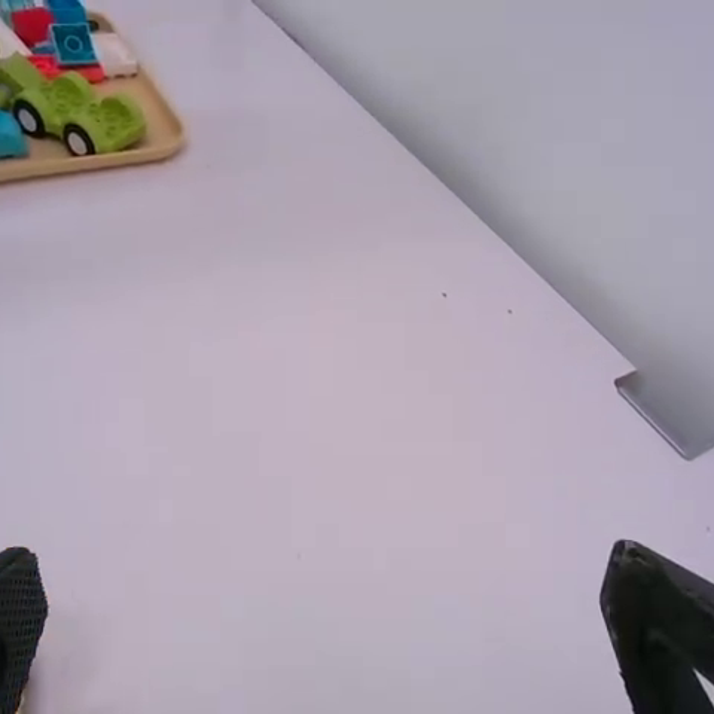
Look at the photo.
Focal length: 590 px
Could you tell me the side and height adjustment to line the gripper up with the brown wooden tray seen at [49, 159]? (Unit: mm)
left: 200; up: 21

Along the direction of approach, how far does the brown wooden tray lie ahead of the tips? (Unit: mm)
380

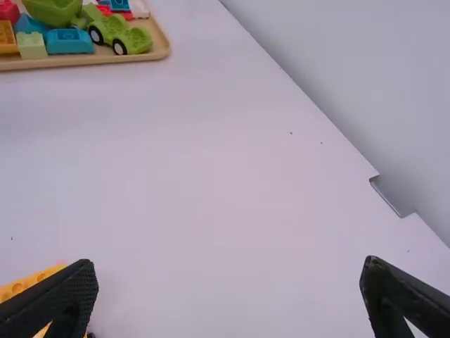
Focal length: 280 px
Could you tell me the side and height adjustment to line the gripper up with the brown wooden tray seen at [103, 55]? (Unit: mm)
left: 187; up: 50

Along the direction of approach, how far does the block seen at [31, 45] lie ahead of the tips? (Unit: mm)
338

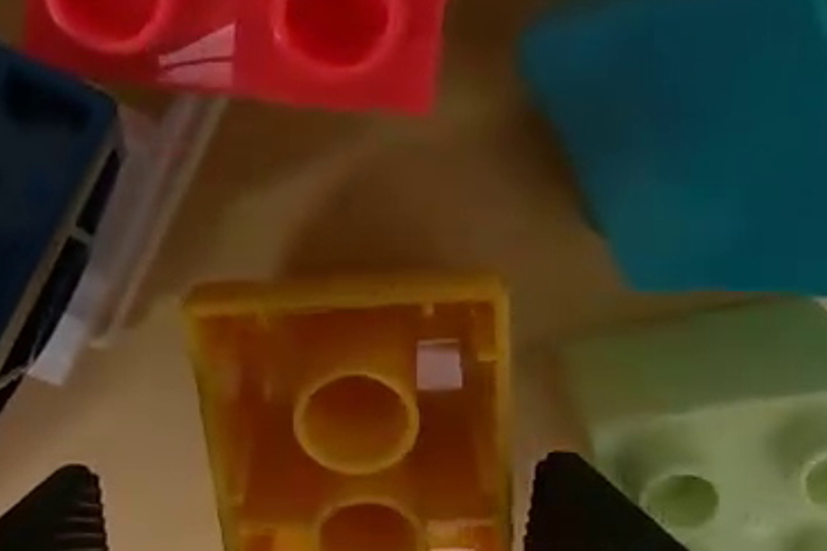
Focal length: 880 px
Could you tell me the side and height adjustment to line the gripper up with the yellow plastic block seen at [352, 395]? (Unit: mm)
right: 4; up: 13

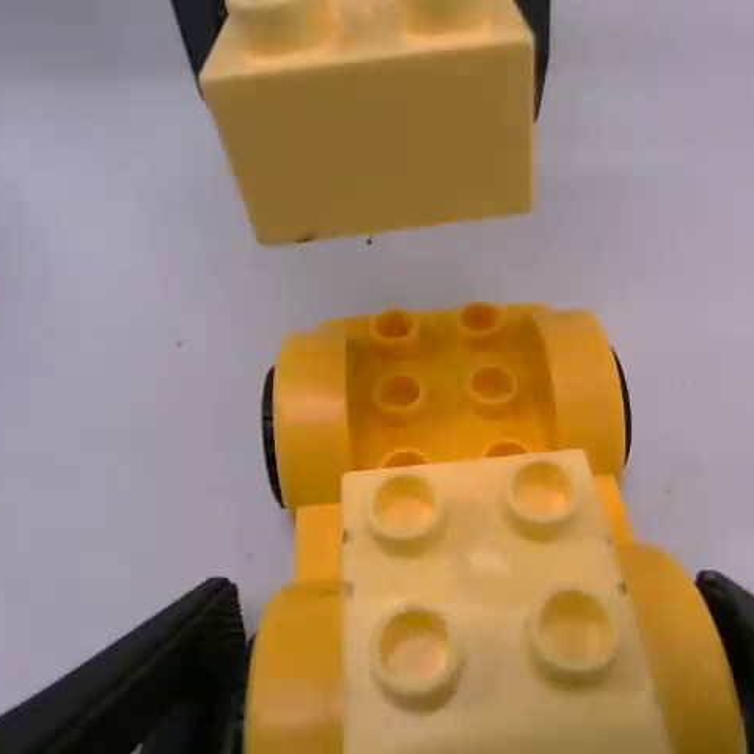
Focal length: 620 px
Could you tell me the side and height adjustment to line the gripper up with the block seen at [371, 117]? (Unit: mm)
left: 9; up: 70

